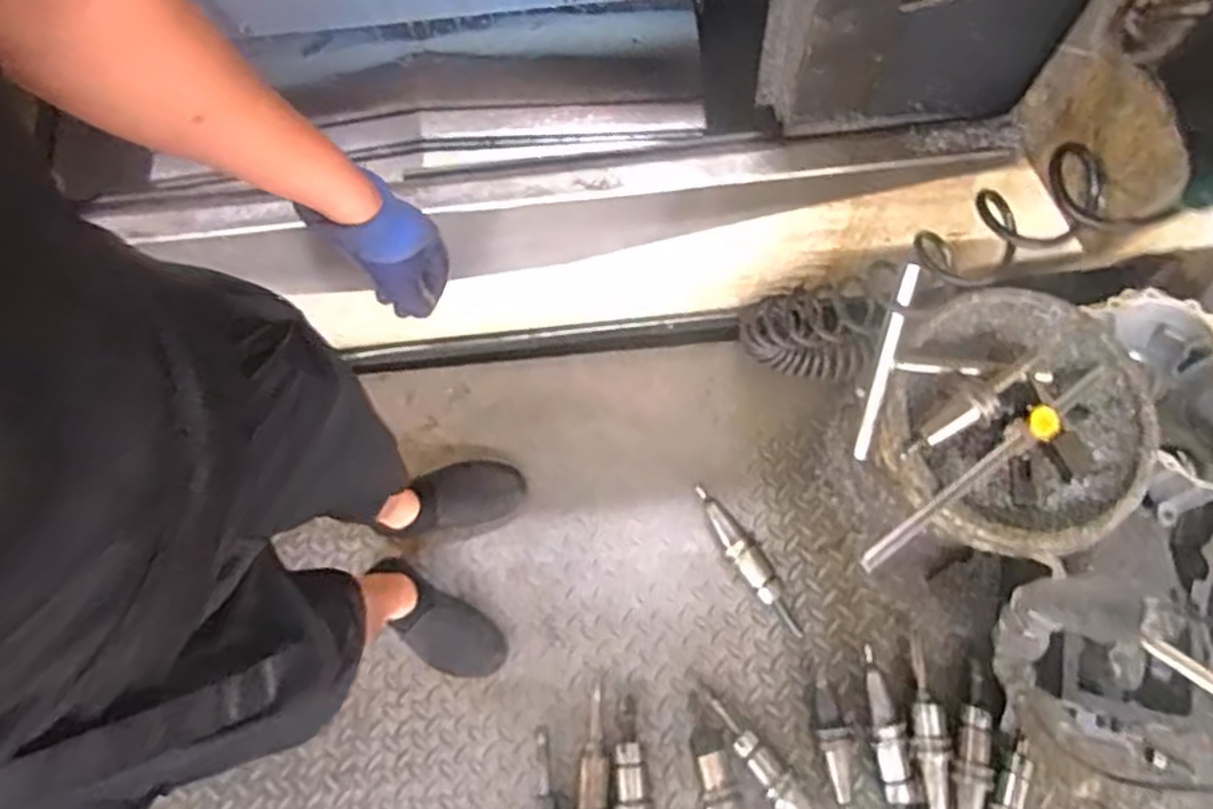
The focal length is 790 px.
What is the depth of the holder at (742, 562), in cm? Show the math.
Edge pixels: (694, 491), (803, 634)
Actual size ~ 26.9 cm
Size in the image = sqrt((803 - 694)**2 + (634 - 491)**2) = 180 px
Distance = focal length * actual size / size in the image = 790 * 26.9 / 180 = 118.1 cm
